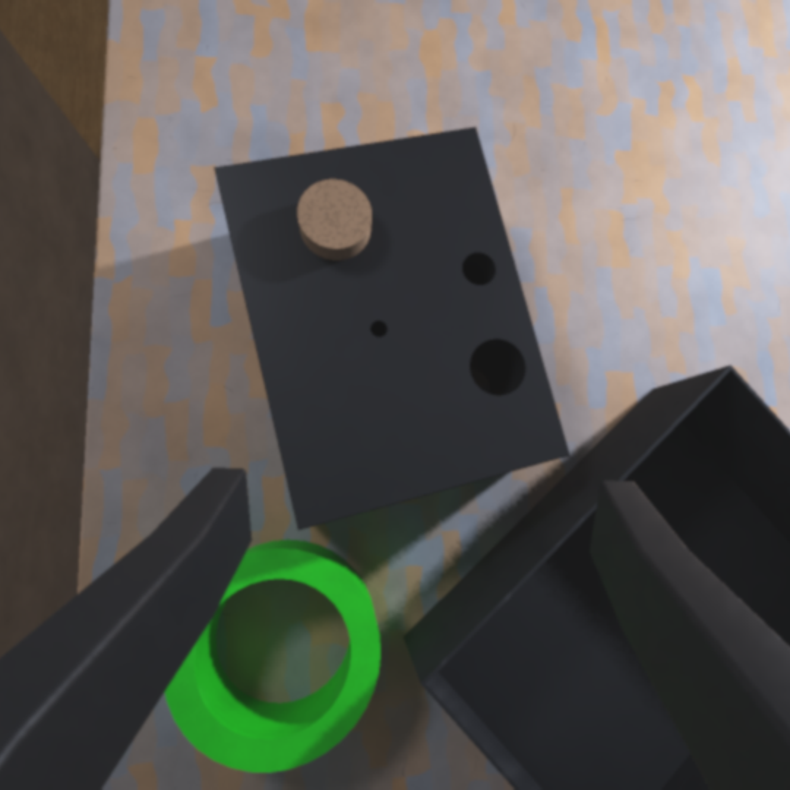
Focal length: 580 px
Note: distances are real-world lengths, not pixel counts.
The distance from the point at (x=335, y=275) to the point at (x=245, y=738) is 23.2 centimetres.
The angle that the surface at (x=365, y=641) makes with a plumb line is 90 degrees.
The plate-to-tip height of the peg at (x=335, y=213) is 1.5 centimetres.
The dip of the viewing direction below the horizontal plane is 80 degrees.
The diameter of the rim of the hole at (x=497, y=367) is 3.0 centimetres.
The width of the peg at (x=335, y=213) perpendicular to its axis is 3.6 centimetres.
